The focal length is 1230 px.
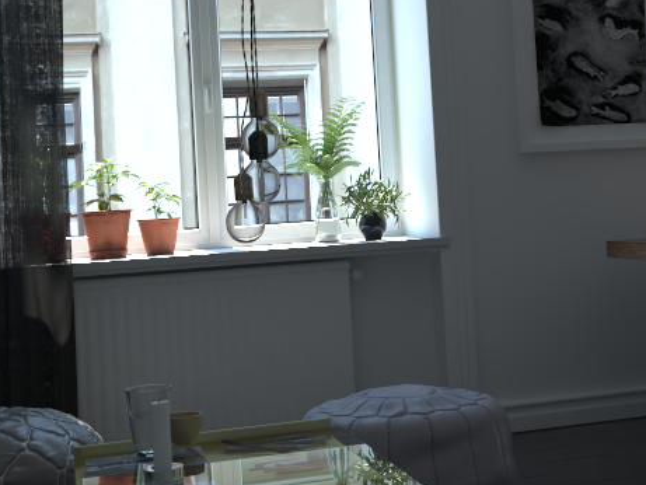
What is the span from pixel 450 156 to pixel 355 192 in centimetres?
40

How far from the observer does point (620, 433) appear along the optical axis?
4.59 metres

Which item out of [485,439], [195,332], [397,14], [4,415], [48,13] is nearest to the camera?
[485,439]

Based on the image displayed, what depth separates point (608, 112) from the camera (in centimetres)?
485

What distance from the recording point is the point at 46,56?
4.26m

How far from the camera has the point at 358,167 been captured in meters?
5.14

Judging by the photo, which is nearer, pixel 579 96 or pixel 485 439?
pixel 485 439

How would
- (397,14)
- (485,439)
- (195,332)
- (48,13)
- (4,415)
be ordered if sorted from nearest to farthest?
(485,439) → (4,415) → (48,13) → (195,332) → (397,14)

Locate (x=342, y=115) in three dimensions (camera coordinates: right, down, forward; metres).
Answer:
(0.08, -0.53, 5.12)

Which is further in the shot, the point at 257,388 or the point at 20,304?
the point at 257,388

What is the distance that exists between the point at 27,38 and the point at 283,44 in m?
1.17

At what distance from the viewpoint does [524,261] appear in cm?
479

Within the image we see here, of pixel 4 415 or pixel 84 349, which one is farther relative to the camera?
pixel 84 349

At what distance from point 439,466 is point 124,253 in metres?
1.84

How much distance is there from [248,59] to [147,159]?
569 mm

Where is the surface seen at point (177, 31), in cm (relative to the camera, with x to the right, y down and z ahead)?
(-58, -85, 498)

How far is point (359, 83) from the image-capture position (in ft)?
16.9

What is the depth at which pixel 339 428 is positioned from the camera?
7641 mm

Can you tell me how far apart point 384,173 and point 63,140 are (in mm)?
1410

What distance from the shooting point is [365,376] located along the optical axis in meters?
4.78

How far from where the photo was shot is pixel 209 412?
4.58m

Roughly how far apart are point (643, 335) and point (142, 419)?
8.92ft

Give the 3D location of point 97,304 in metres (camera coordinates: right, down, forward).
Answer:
(-0.79, 0.21, 4.49)
